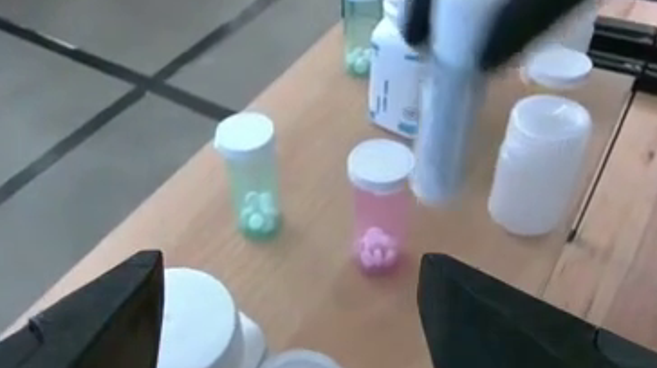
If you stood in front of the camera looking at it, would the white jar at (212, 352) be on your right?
yes

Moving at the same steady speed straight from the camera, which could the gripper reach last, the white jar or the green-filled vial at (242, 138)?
the green-filled vial

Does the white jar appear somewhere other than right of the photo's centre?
yes

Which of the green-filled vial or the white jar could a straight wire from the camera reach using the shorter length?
the white jar

